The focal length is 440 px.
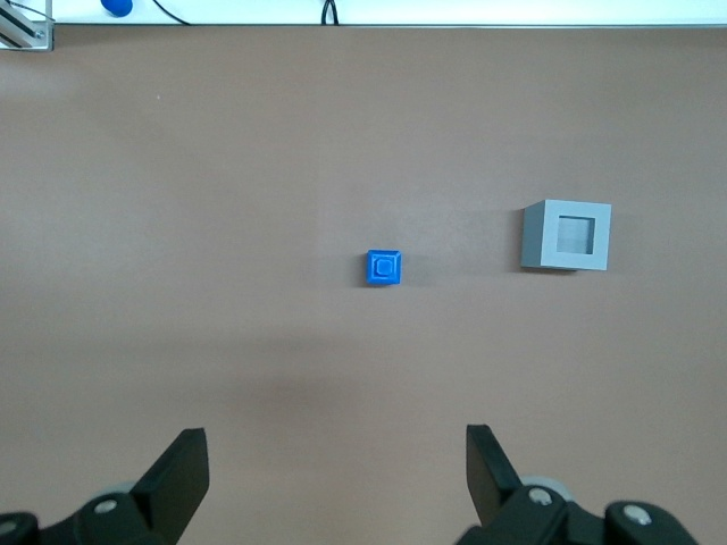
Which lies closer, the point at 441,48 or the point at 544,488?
the point at 544,488

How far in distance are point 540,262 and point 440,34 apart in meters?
0.382

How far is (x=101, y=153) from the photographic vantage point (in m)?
0.662

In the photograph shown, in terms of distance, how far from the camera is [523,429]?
666 millimetres

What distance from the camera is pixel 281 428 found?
66.1 centimetres

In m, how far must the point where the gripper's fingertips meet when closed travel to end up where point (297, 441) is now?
0.553

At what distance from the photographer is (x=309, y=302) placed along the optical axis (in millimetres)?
665

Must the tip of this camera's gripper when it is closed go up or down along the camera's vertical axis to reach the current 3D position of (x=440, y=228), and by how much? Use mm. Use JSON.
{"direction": "up", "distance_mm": 121}

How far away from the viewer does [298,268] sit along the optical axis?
666mm

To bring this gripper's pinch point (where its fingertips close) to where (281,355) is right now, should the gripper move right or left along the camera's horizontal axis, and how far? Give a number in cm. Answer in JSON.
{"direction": "left", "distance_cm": 12.3}

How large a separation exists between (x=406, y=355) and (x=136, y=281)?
42.4 cm

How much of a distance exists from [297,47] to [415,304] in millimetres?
434

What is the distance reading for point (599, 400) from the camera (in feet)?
2.191

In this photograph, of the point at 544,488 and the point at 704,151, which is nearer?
the point at 544,488

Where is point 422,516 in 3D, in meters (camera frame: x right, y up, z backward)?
(0.081, -0.371, -0.662)

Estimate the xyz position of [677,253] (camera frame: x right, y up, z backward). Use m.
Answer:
(0.479, 0.030, -0.672)

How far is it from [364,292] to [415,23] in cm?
42.1

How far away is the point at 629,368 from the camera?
2.194ft

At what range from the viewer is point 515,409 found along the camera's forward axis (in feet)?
2.186

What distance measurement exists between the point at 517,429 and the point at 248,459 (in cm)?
41.2

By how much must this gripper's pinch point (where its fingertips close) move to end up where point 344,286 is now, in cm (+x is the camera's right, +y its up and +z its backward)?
(-2.6, 3.3, -51.2)

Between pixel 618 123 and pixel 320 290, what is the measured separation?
0.527 meters

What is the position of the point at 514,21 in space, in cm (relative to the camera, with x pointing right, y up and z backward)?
(22.4, 38.8, -66.7)

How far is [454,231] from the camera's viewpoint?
2.199 feet
